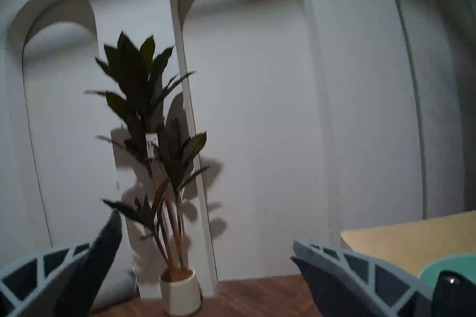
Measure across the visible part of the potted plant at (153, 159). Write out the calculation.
Physical span ≈ 143.1 cm
Edges: (135, 46), (178, 316)
Span in the image = √((178 - 135)² + (316 - 46)²) = 273 px
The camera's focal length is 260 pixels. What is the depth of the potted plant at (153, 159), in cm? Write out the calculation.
Depth = focal length · physical span / span in the image = 260 · 143.1 / 273 = 136.3 cm
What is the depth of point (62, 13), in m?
1.743
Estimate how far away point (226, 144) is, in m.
1.669
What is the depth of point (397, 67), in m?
1.276
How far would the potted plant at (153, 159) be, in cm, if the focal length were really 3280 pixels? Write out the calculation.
Depth = focal length · physical span / span in the image = 3280 · 143.1 / 273 = 1719.3 cm
